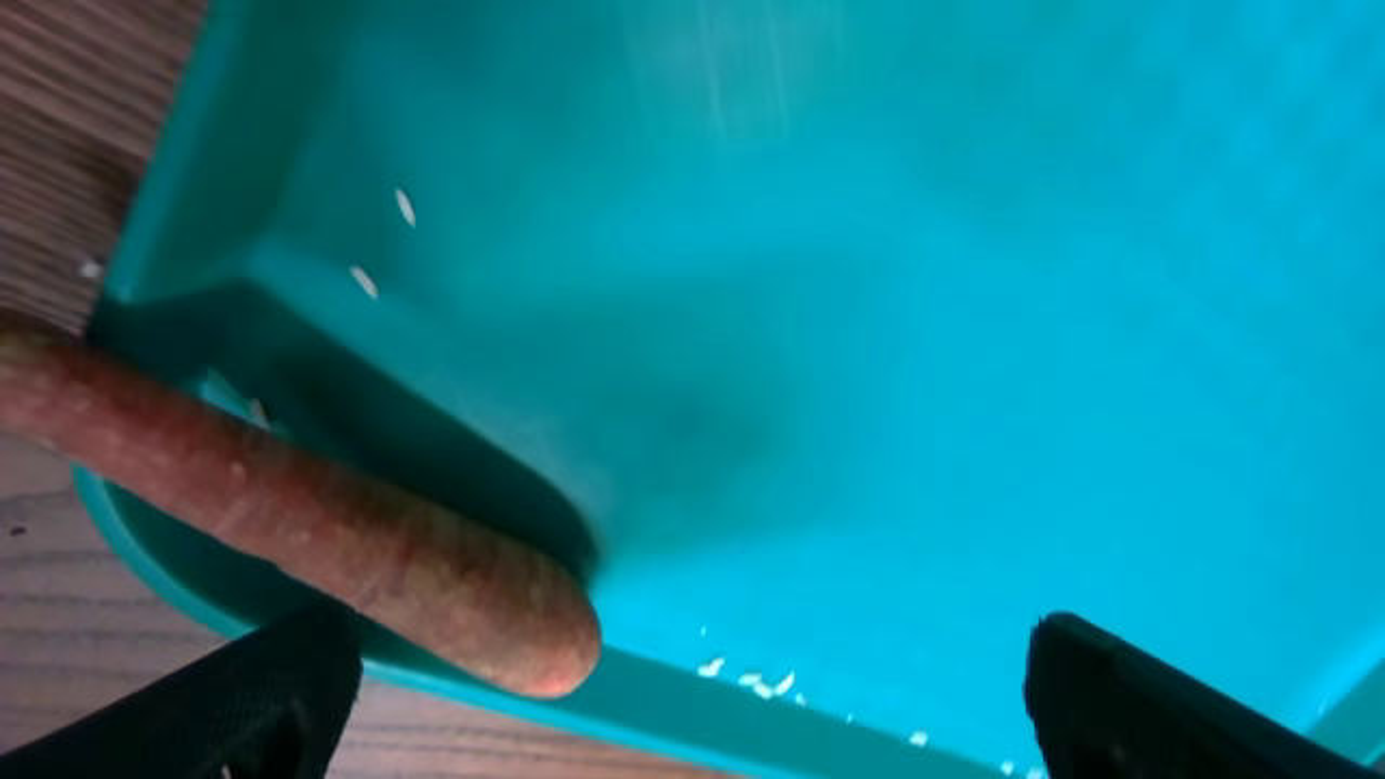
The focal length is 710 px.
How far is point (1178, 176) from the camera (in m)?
0.159
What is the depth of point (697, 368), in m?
0.151
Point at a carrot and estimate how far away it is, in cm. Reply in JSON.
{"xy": [449, 583], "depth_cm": 12.8}
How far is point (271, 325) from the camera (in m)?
0.127
